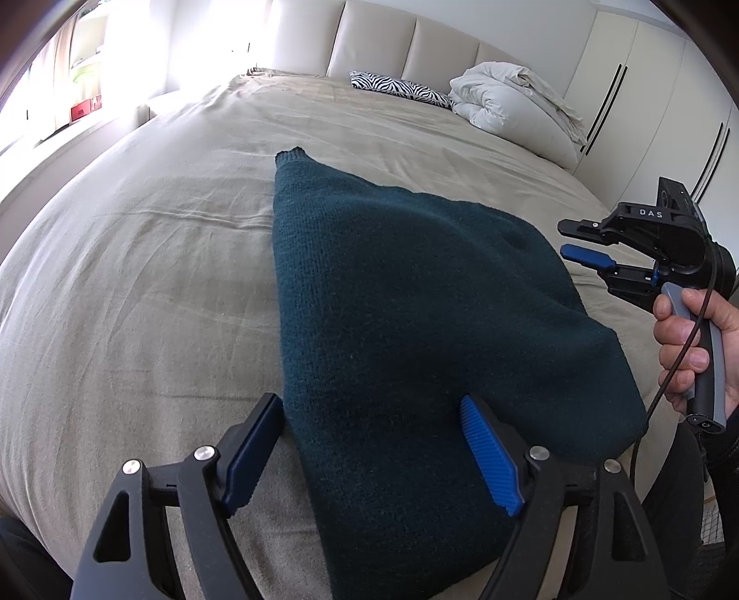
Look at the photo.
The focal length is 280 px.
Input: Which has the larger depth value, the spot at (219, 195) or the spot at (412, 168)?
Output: Between the spot at (219, 195) and the spot at (412, 168), the object deeper in the scene is the spot at (412, 168).
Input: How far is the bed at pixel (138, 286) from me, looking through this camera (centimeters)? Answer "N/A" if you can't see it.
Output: From where the picture was taken, the bed at pixel (138, 286) is about 12.9 centimetres away.
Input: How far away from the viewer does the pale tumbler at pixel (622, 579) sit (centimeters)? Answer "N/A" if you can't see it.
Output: N/A
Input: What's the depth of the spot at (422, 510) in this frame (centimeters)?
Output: Relative to the camera, the spot at (422, 510) sits at a depth of 8.1 centimetres.
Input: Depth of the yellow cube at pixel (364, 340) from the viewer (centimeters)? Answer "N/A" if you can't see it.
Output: N/A
